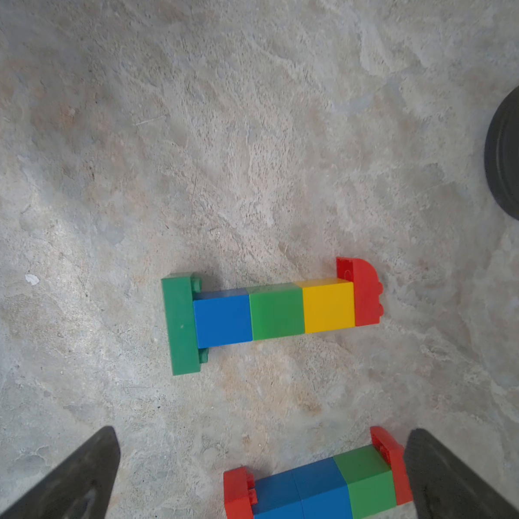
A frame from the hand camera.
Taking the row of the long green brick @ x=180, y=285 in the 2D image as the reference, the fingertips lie below it.
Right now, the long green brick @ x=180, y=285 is 12.1 cm from the gripper tips.
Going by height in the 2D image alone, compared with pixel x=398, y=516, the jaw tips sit higher.
